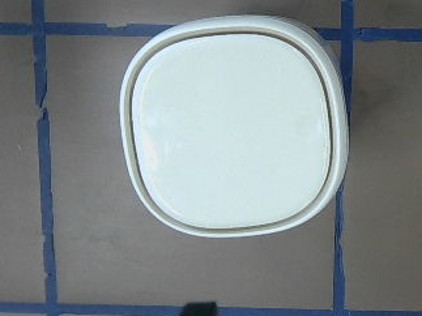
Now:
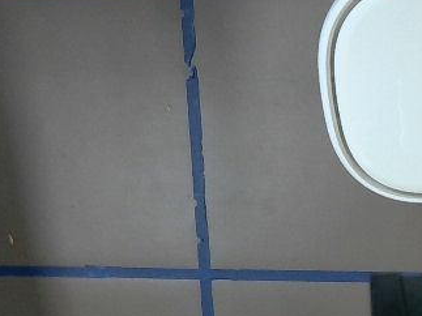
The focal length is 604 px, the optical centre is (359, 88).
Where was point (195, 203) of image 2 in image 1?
[43, 238]
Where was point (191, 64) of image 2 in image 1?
[42, 106]
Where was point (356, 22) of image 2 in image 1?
[148, 75]
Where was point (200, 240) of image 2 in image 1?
[47, 275]
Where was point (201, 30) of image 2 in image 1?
[52, 74]
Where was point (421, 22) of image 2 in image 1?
[207, 76]
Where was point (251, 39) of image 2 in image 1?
[99, 84]
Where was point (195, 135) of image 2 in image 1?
[44, 173]
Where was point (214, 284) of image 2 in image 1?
out of view
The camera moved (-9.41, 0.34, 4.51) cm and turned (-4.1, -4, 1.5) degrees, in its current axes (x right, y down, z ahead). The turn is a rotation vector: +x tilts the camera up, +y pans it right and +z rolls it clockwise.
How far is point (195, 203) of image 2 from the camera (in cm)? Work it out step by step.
In image 1: (43, 238)
Lens distortion: small
Without the rotation = (43, 238) rotated by (4.1, 4, -1.5) degrees = (102, 196)
Parallax in x = 102 - 195 = -93 px
Pixels from centre = 102 - 359 = -257 px
Depth = (focal length · move right - pixels from centre · move ahead) / parallax = (604 · (-9.41) - (-257) · 4.51) / (-93) = (-5683.64 - (-1159.07)) / (-93) = -4524.57 / (-93) = 48.7 cm
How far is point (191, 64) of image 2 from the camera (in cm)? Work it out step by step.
In image 1: (42, 106)
Lens distortion: small
Without the rotation = (42, 106) rotated by (4.1, 4, -1.5) degrees = (94, 70)
Parallax in x = 94 - 191 = -97 px
Pixels from centre = 94 - 359 = -265 px
Depth = (focal length · move right - pixels from centre · move ahead) / parallax = (604 · (-9.41) - (-265) · 4.51) / (-97) = (-5683.64 - (-1195.15)) / (-97) = -4488.49 / (-97) = 46.3 cm
